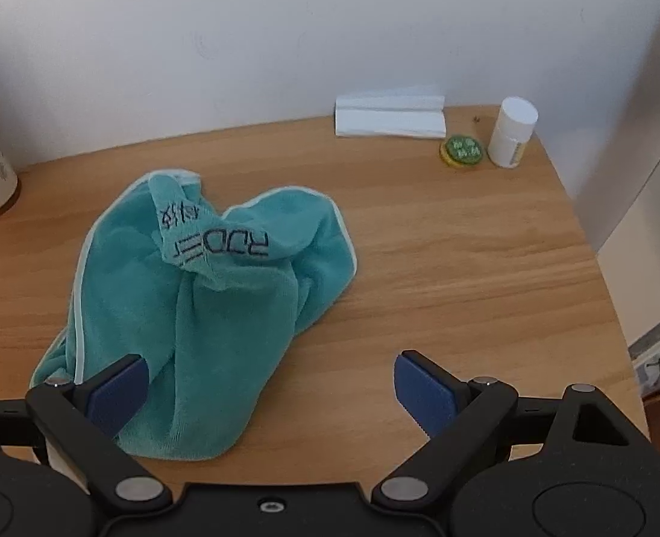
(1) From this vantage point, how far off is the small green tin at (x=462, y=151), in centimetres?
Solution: The depth is 46.4 cm.
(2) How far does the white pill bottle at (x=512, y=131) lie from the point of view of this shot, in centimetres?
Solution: It's about 42.3 cm away.
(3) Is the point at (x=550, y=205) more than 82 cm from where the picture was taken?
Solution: no
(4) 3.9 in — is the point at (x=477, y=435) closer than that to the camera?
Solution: yes
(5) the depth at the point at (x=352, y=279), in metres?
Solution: The point at (x=352, y=279) sits about 0.391 m away.
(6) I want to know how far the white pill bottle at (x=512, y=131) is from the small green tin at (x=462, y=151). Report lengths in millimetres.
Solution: About 62 mm apart.
